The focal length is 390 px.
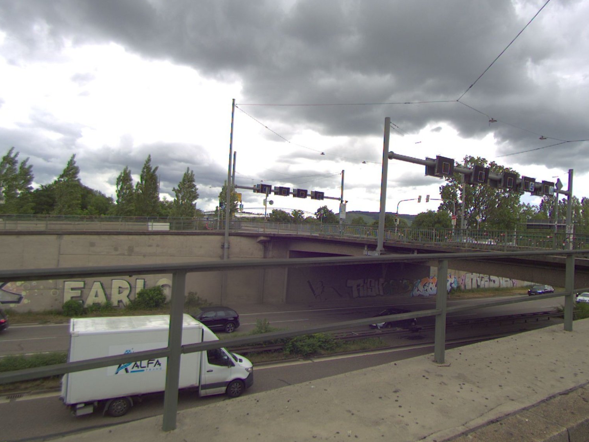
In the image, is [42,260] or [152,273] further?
[152,273]

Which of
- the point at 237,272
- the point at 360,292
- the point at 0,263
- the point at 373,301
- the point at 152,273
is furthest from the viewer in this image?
the point at 360,292

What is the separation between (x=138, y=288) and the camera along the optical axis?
31497mm

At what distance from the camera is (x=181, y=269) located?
109 feet

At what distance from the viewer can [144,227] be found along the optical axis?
3806cm

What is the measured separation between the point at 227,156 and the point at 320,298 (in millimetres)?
16901

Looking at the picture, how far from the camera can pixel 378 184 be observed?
25104 millimetres

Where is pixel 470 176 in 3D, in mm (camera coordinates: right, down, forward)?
(13453, -3279, 29596)

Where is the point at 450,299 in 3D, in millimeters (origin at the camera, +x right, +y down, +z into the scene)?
(18418, 8860, 45518)

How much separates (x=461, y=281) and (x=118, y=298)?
1766 inches

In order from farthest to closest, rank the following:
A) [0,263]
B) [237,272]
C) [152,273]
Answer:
[237,272] > [152,273] > [0,263]

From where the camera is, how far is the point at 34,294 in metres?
28.0

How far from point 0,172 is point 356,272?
36191 mm

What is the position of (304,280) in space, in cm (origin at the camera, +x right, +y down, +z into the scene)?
(96, 590, 3953)

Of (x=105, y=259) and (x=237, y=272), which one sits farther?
(x=237, y=272)

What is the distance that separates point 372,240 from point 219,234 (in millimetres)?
15154

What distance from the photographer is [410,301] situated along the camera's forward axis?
139 ft

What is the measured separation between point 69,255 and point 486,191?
76827mm

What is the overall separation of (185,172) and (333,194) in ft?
87.0

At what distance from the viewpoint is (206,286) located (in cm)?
3453

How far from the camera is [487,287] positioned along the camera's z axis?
185 feet

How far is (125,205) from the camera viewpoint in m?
40.7

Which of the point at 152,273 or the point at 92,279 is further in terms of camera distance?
the point at 152,273
